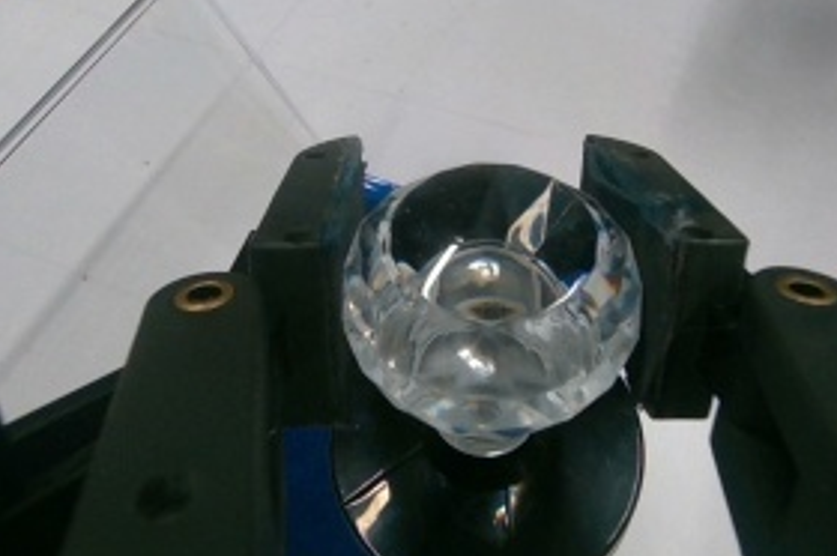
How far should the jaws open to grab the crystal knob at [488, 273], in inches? Approximately 1.6 in.
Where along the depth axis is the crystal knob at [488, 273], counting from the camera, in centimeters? Approximately 9.7 cm.
